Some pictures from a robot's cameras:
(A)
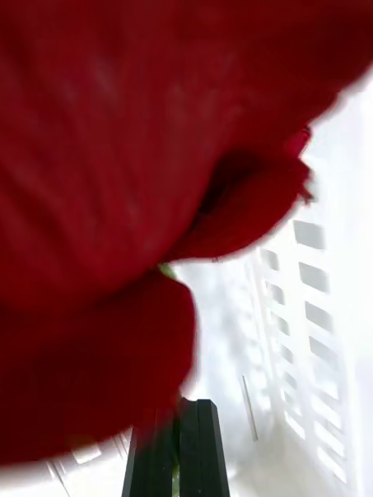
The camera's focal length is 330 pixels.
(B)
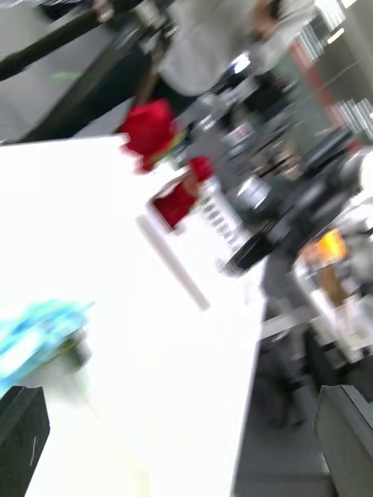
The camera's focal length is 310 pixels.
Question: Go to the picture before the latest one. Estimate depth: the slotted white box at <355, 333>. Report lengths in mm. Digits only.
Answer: 182

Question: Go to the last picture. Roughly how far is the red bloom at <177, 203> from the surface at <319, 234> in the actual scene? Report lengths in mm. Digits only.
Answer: 383

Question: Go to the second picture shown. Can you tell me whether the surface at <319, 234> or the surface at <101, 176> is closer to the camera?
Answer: surface at <319, 234>

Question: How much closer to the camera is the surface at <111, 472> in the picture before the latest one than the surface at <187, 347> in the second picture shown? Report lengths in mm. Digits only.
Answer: 396

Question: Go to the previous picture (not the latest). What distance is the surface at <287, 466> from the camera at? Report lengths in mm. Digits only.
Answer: 300

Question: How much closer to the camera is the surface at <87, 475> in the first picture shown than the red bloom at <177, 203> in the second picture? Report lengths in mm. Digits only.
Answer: 513

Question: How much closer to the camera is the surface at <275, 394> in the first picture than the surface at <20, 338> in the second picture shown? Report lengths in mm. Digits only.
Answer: 44

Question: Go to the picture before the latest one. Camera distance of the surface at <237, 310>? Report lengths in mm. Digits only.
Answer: 248

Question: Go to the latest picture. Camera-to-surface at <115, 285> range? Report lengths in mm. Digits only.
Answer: 573

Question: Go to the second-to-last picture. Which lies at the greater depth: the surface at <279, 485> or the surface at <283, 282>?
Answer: surface at <279, 485>

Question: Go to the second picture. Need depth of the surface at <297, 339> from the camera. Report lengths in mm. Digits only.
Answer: 3208

